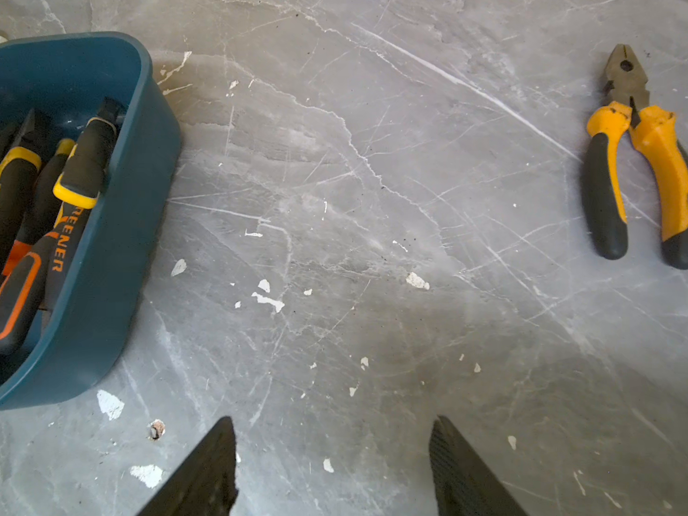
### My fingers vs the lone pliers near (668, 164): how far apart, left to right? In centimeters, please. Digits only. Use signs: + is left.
-21.8

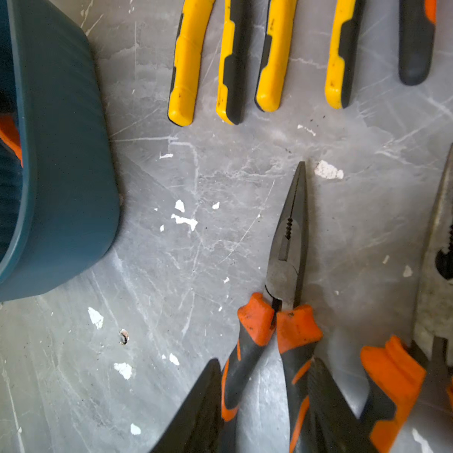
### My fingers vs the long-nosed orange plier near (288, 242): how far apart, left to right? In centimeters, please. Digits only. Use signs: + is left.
-1.4

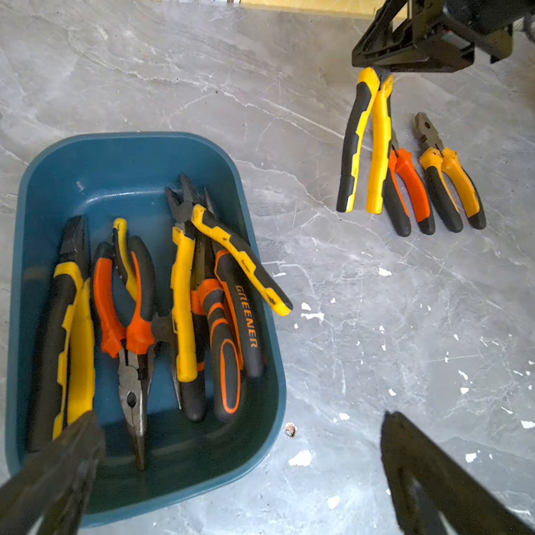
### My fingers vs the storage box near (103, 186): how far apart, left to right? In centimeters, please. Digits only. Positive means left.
12.5

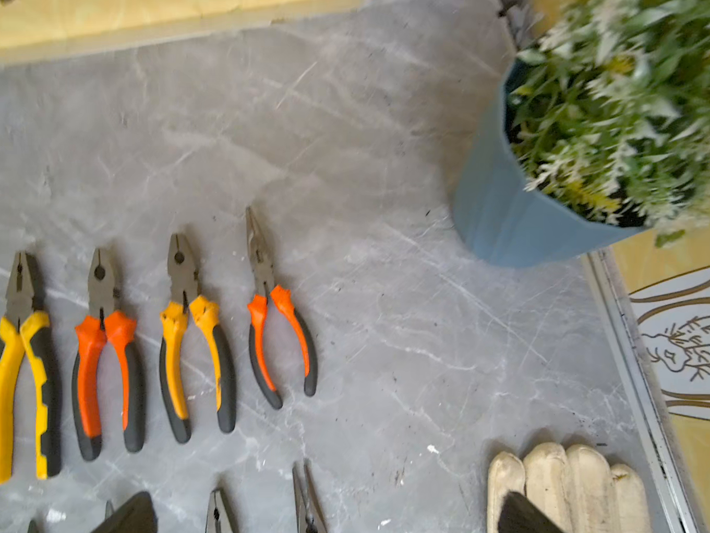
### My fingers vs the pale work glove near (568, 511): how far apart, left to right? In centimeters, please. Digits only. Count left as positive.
-20.0

